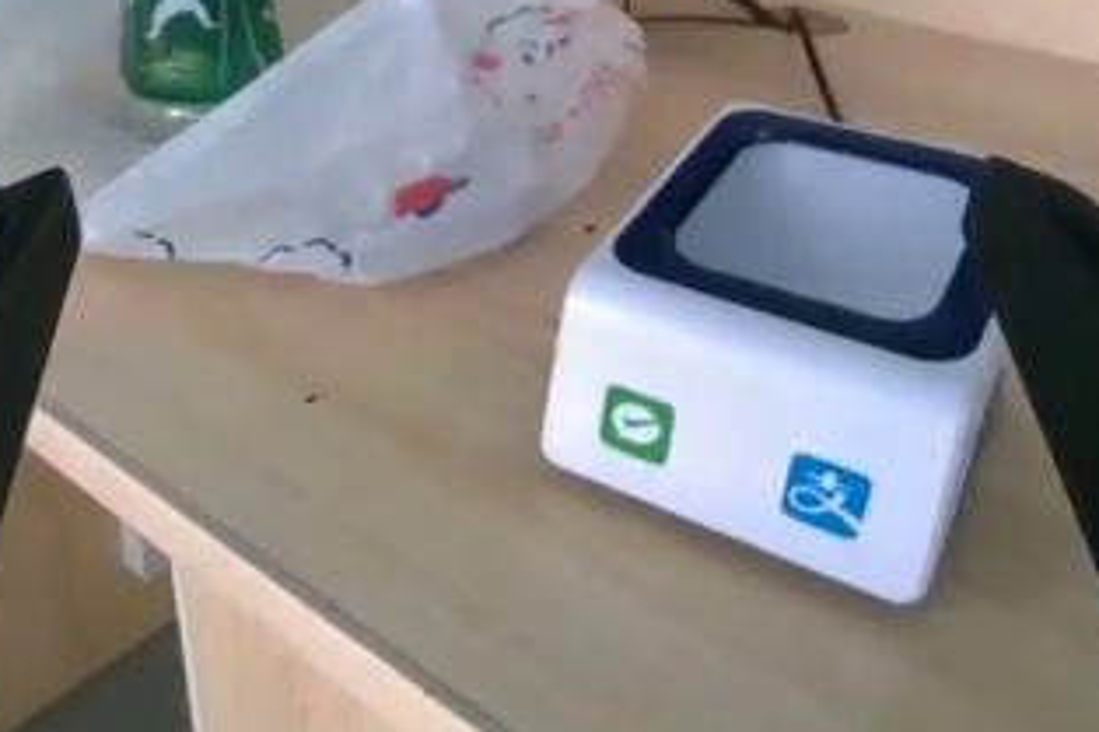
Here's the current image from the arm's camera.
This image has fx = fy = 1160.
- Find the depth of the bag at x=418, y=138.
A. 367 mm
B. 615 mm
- A
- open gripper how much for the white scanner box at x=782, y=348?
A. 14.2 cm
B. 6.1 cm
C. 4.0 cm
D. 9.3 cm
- D
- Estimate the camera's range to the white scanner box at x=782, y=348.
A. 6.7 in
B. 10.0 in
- B
